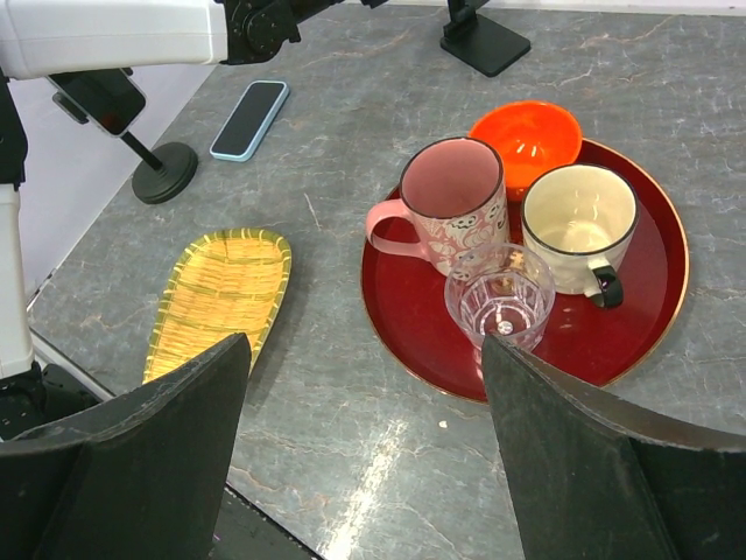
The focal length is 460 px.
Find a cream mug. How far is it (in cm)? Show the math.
Pixel: (578, 210)
Edges: (564, 293), (588, 165)
Apparent size = √((588 - 564)² + (293 - 165)²) = 130 px
Real size ≈ 11.4 cm
Depth = focal length × real size / apparent size = 460 × 11.4 / 130 = 40.3 cm
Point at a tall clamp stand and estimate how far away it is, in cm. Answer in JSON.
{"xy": [474, 40], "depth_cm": 61.8}
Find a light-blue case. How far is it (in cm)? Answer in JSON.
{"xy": [273, 111], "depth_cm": 68.7}
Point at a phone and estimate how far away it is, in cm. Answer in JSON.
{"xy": [245, 128], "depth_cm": 68.5}
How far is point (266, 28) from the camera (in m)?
0.43
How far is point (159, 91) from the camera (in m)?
0.82
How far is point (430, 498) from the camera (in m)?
0.39
